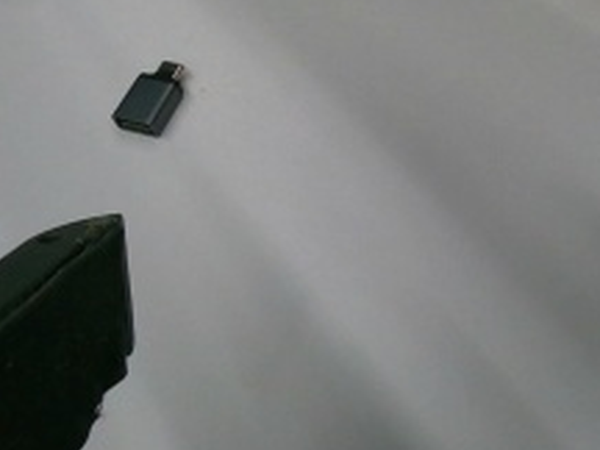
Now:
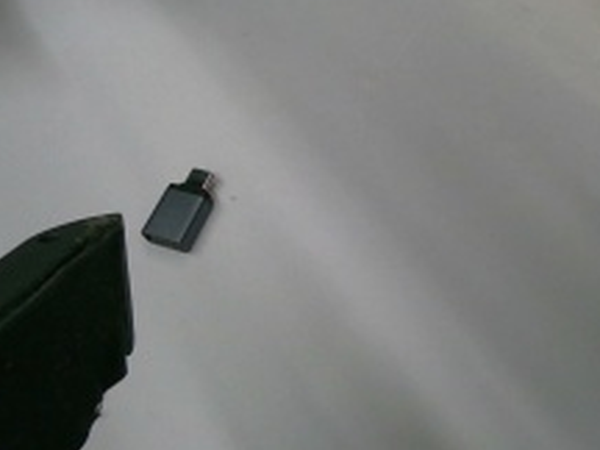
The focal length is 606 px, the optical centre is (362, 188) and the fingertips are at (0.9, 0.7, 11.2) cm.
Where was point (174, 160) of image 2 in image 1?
[145, 54]
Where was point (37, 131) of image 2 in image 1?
[7, 35]
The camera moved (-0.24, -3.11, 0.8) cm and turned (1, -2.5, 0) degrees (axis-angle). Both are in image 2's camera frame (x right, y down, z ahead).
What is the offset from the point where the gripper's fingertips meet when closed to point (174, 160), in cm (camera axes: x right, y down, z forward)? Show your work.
Same point in image 1: (145, 54)
Lens distortion: small
With the camera's turn undone = (145, 54) rotated by (-1, 2.5, 0) degrees = (175, 67)
Disparity in y = 67 − 160 = -93 px
Pixels from centre = 67 − 188 = -121 px
Depth = (focal length × move down − pixels from centre × move ahead) ÷ disparity = (606 × (-3.11) − (-121) × 0.8) ÷ (-93) = (-1884.66 − (-96.8)) ÷ (-93) = -1787.86 ÷ (-93) = 19.2 cm
Right of the camera = (x − centre x) × depth ÷ focal length = (174 − 362) × 19.2 ÷ 606 = -6.0 cm
Down from the camera = (y − centre y) × depth ÷ focal length = (160 − 188) × 19.2 ÷ 606 = -0.9 cm
Offset = (right, down, depth) − fingertips = (-6.0, -0.9, 19.2) − (0.9, 0.7, 11.2) = (-6.9, -1.6, 8.0) cm
Between the fingers? no
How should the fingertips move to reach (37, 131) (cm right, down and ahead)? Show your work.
Same point in image 1: (7, 35)
Lens distortion: small
With the camera's turn undone = (7, 35) rotated by (-1, 2.5, 0) degrees = (43, 50)
Disparity in y = 50 − 131 = -81 px
Pixels from centre = 50 − 188 = -138 px
Depth = (focal length × move down − pixels from centre × move ahead) ÷ disparity = (606 × (-3.11) − (-138) × 0.8) ÷ (-81) = (-1884.66 − (-110.4)) ÷ (-81) = -1774.26 ÷ (-81) = 21.9 cm
Right of the camera = (x − centre x) × depth ÷ focal length = (37 − 362) × 21.9 ÷ 606 = -11.7 cm
Down from the camera = (y − centre y) × depth ÷ focal length = (131 − 188) × 21.9 ÷ 606 = -2.1 cm
Offset = (right, down, depth) − fingertips = (-11.7, -2.1, 21.9) − (0.9, 0.7, 11.2) = (-12.6, -2.8, 10.7) cm
Between the fingers? no
